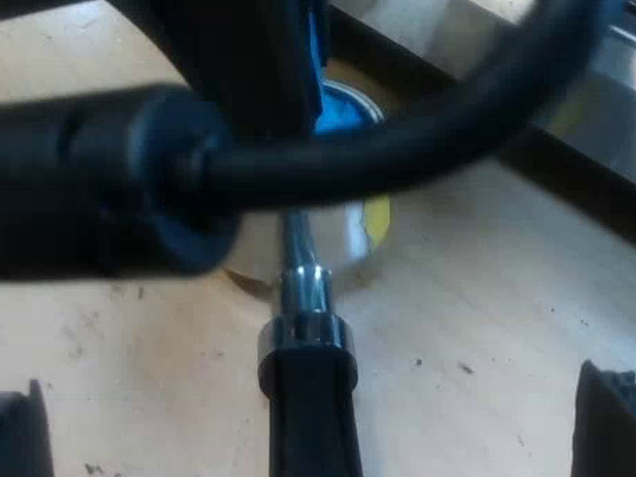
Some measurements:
**Question:** Give me the range from the camera to the tamper located at 343,111.
A) 24 cm
B) 47 cm
**Answer:** A) 24 cm

**Question:** Camera distance of the surface at 476,403?
A) 5 cm
B) 11 cm
C) 23 cm
**Answer:** C) 23 cm

**Question:** How far is the tamper located at 343,111 away from the surface at 57,39?
A) 14 cm
B) 98 cm
C) 51 cm
D) 27 cm
**Answer:** A) 14 cm

**Question:** How far away from the viewer does the holder located at 344,235 sit?
A) 14 cm
B) 24 cm
C) 40 cm
**Answer:** B) 24 cm

